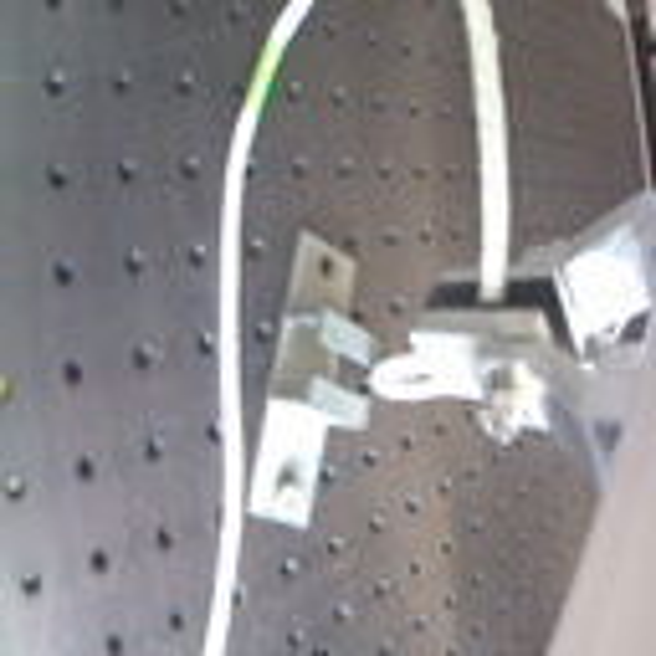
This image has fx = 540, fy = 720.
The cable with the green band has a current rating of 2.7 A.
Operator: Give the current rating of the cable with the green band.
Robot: 2.7 A.
Operator: What is the distance between point x=325, y=489 and the fixture at x=310, y=386, measured point to point? (in centimeters)
Robot: 4.8
Operator: Depth to the fixture at x=310, y=386, please. (in centimeters)
Robot: 17.6
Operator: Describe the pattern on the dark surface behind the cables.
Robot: It is covered in a regular grid of small round holes.
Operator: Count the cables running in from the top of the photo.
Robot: Two.
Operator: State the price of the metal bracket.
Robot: Can't tell from the photo.
